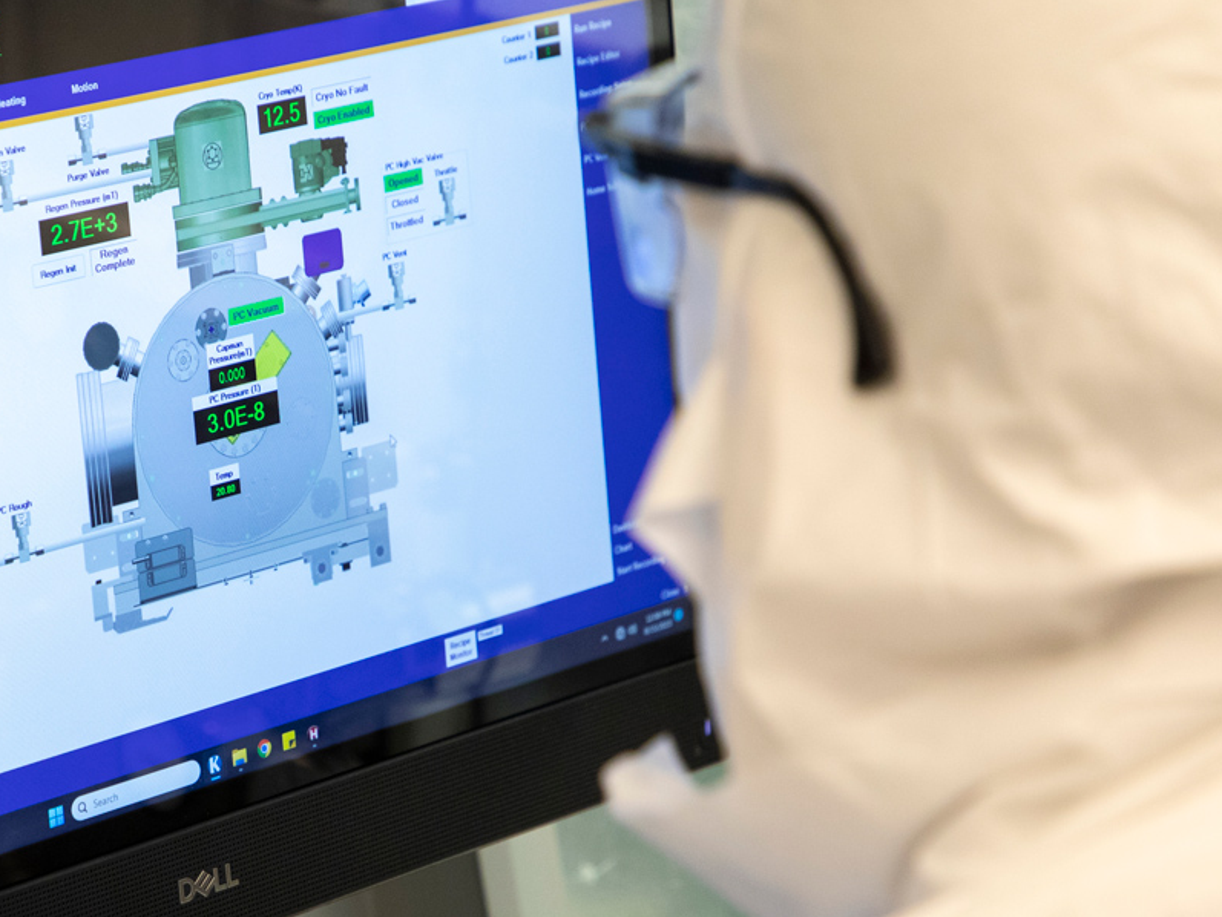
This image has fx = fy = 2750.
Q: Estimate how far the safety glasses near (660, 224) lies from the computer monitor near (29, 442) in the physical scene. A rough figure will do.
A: 10 inches
